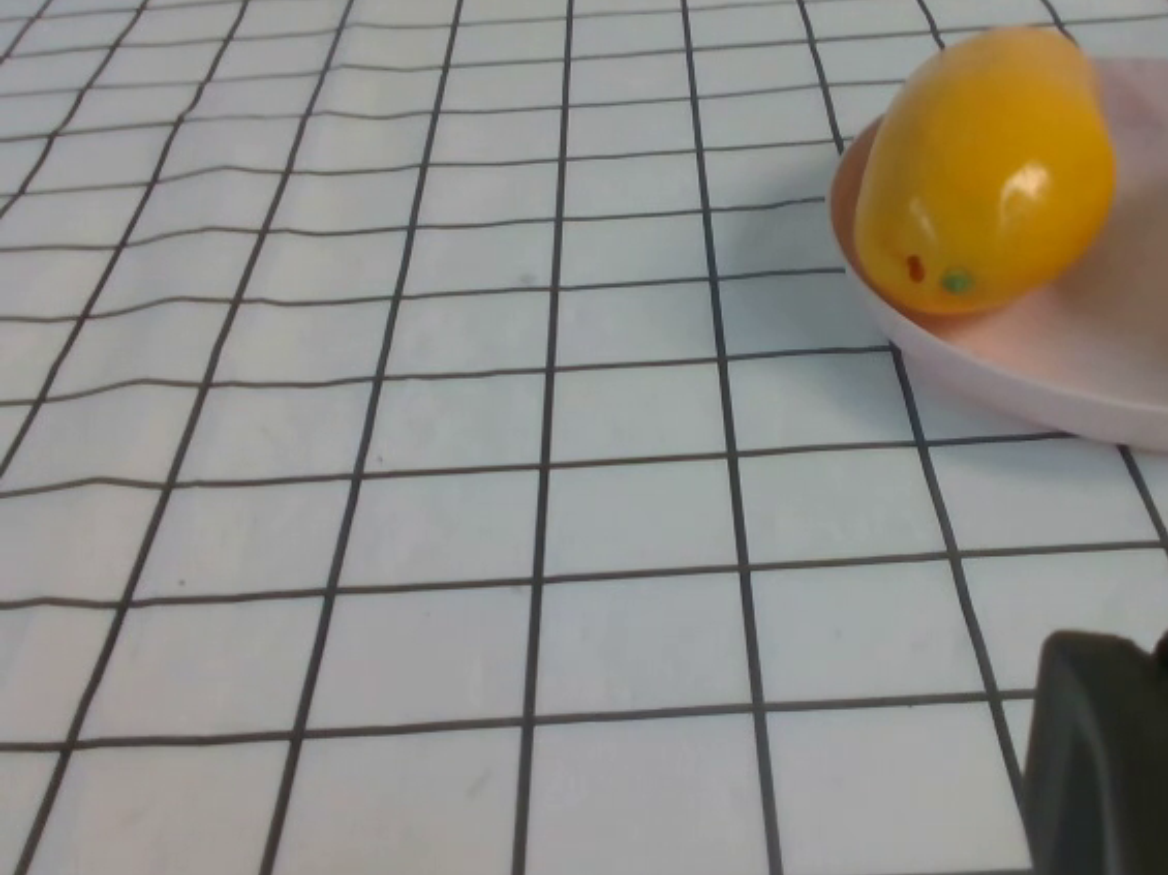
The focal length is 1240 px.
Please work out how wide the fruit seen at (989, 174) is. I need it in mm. Around 65 mm
